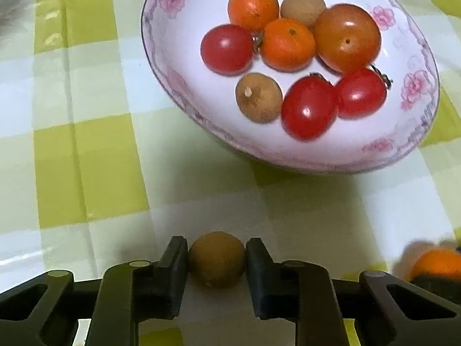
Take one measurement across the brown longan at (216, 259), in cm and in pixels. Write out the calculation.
Real span ≈ 2.3 cm
Edge pixels: (216, 231), (216, 289)
Span in the image = 289 − 231 = 58 px
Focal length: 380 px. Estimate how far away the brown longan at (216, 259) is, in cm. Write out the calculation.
Distance from the camera = focal length × real span ÷ span in the image = 380 × 2.3 ÷ 58 = 15.1 cm
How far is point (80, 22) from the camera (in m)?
0.22
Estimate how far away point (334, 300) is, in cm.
8.2
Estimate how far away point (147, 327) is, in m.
0.15
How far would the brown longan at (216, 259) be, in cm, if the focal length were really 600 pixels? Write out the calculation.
Distance from the camera = focal length × real span ÷ span in the image = 600 × 2.3 ÷ 58 = 23.8 cm
